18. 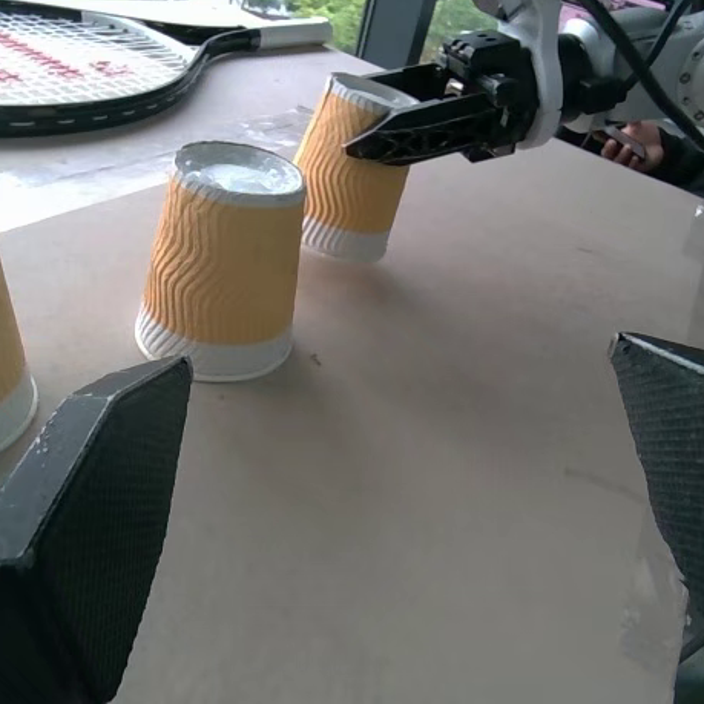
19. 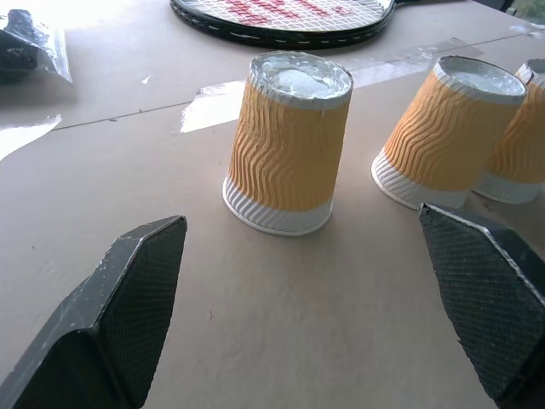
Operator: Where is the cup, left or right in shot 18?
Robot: left
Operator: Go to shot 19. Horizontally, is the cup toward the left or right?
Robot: right
